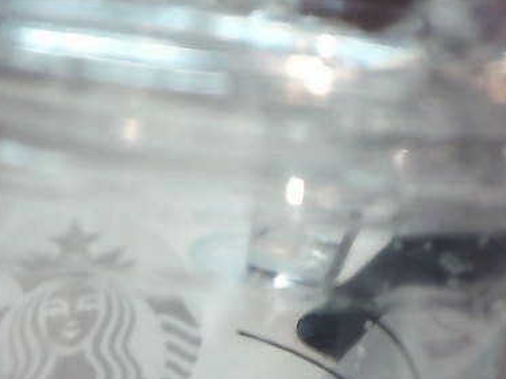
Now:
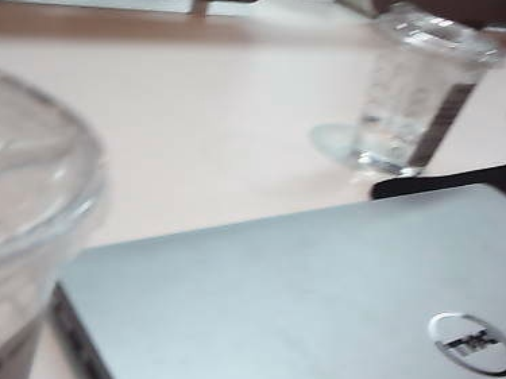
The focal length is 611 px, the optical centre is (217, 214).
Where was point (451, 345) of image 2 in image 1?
out of view
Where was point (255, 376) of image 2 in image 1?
out of view
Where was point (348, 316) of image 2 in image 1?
out of view
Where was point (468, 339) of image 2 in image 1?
out of view
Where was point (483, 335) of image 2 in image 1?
out of view
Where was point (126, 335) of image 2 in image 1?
out of view
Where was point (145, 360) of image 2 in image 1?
out of view
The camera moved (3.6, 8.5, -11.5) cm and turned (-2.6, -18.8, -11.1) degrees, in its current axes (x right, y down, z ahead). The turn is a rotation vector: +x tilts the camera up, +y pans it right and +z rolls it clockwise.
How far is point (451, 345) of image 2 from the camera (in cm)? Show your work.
Same point in image 1: out of view, so can't triangulate
Estimated depth ≈ 27.7 cm
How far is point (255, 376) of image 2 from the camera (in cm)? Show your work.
Same point in image 1: out of view, so can't triangulate
Estimated depth ≈ 23.5 cm
